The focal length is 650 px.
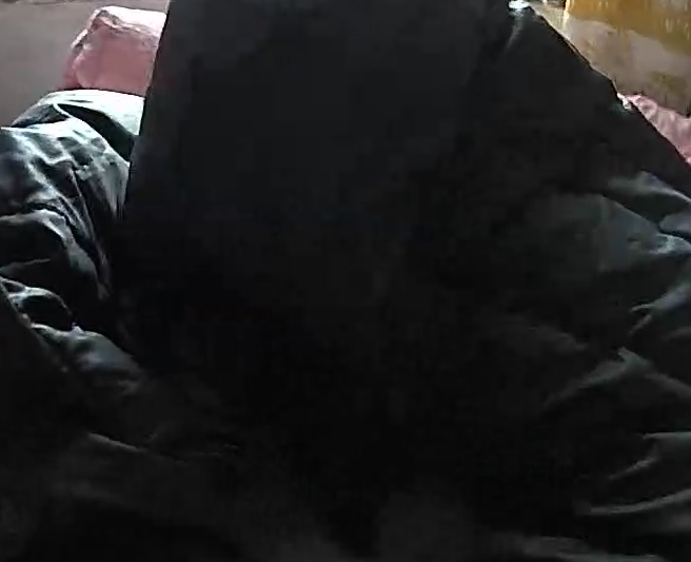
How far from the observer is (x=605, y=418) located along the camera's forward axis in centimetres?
12.5

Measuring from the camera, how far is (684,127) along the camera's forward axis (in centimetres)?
90.1

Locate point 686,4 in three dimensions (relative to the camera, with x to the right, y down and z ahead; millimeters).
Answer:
(634, -518, 986)

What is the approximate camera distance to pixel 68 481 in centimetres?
8.5

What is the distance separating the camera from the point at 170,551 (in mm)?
86

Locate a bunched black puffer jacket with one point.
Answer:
(379, 336)

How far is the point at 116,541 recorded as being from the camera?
84mm

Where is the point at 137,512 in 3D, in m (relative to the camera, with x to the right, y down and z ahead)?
(-0.030, 0.033, 0.085)

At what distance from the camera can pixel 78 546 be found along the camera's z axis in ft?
0.27

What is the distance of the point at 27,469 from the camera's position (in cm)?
8.5

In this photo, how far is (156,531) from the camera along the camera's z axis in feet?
0.28
